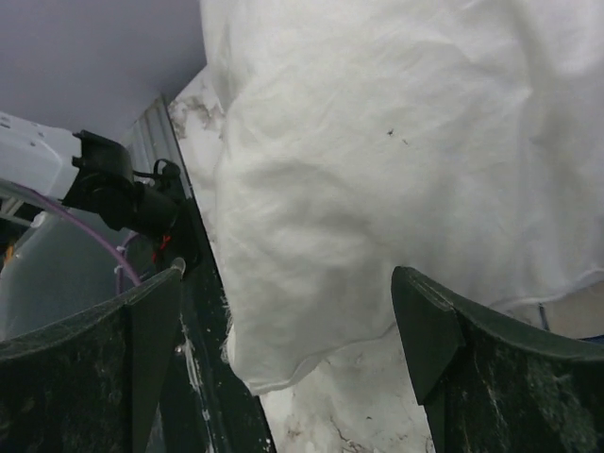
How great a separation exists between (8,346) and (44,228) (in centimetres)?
84.4

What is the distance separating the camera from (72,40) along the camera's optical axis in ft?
1.857

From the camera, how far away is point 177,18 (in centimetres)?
59.5

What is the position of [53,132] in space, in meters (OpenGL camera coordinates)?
(-0.264, 0.101, -0.387)

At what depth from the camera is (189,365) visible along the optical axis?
1.326 feet

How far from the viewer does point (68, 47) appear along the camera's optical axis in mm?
571

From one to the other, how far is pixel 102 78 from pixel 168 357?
646 millimetres

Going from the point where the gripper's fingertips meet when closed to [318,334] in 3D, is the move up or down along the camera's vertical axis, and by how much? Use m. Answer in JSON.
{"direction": "down", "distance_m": 0.034}

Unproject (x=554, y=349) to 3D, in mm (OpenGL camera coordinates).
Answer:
(44, -22, -65)

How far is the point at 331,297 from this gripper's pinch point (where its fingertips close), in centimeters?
3.2

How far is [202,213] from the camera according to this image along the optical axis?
0.489 meters

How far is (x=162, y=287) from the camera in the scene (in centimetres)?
12.4

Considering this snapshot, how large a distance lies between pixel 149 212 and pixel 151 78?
1.034 ft

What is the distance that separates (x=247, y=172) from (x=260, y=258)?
0.127ft

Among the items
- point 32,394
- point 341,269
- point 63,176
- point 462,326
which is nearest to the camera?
point 32,394

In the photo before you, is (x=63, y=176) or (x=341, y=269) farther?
(x=63, y=176)

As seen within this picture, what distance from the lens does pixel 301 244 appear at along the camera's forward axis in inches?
6.40

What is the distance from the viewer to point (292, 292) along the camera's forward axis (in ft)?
0.553

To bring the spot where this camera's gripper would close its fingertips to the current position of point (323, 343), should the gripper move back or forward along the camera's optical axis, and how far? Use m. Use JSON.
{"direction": "forward", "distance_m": 0.036}

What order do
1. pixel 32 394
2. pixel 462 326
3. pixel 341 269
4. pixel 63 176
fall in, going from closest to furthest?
pixel 32 394
pixel 462 326
pixel 341 269
pixel 63 176

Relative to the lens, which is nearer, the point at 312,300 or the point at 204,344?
the point at 312,300

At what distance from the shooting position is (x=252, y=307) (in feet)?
0.573

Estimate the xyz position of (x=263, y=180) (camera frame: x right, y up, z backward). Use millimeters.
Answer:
(-17, 21, -162)

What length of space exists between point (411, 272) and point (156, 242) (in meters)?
0.442

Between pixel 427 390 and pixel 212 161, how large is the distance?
462mm

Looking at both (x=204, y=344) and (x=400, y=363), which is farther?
(x=204, y=344)

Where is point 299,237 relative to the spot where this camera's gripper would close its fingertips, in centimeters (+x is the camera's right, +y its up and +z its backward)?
(0.5, 1.4, -1.3)
